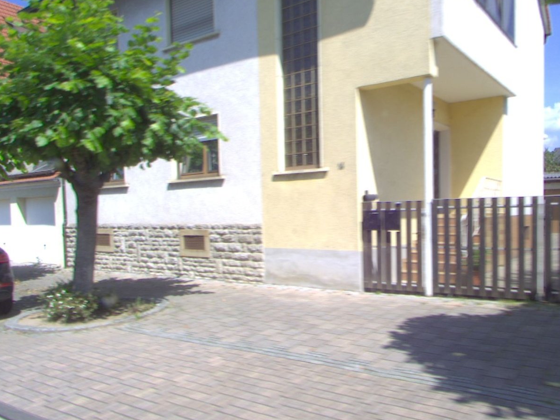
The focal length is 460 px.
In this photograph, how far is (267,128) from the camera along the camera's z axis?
9633mm

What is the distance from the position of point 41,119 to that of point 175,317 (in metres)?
3.18

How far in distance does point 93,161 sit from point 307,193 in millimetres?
3693

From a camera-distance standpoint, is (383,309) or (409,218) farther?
(409,218)

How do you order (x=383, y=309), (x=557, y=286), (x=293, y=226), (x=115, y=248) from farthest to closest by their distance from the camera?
(x=115, y=248), (x=293, y=226), (x=557, y=286), (x=383, y=309)

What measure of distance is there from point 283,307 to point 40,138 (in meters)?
4.01

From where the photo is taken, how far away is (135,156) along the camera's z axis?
23.7ft

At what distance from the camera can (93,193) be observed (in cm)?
788

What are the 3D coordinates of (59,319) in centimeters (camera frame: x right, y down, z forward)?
(-336, 164, 759)

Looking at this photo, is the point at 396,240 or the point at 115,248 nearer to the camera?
the point at 396,240

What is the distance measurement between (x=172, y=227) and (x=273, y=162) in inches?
138

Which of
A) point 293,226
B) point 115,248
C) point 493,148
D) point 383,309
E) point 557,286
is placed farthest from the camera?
point 115,248

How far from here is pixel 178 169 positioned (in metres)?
11.6

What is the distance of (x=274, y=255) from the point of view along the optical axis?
957 centimetres

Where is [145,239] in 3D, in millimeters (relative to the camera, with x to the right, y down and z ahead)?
(-3352, 732, 12284)

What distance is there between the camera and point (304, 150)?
9.15m

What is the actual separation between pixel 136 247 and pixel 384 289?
284 inches

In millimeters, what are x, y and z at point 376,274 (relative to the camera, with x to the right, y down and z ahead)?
(1826, 1178, 8550)

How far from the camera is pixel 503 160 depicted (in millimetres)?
10769

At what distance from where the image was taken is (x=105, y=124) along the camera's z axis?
6.63m

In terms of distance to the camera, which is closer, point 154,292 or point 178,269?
point 154,292

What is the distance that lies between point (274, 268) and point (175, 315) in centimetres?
268

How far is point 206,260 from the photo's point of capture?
1087cm
